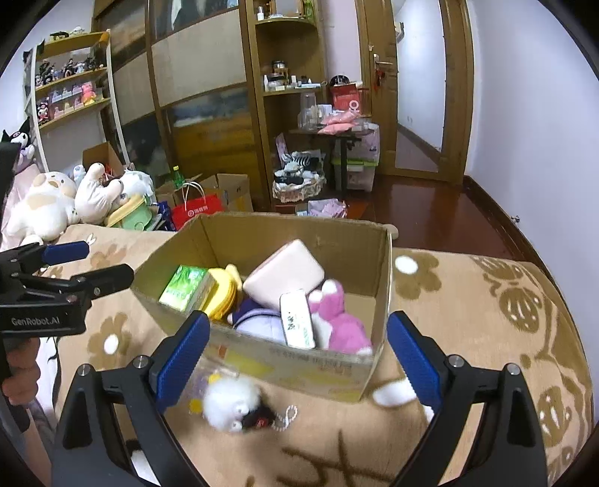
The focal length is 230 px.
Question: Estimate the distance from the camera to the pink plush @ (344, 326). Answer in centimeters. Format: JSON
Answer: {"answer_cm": 18.5}

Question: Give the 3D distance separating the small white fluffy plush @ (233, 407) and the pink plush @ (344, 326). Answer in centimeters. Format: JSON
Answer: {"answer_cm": 11.9}

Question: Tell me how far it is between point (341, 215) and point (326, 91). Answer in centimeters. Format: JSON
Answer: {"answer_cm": 85.9}

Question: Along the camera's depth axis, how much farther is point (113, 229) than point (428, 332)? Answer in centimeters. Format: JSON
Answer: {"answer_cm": 30.0}

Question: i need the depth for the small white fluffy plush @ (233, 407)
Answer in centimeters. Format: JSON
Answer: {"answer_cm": 15.6}

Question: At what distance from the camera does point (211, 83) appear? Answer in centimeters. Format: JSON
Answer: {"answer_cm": 96.9}

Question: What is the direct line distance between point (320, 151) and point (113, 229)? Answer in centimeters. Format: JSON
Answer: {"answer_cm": 122.6}

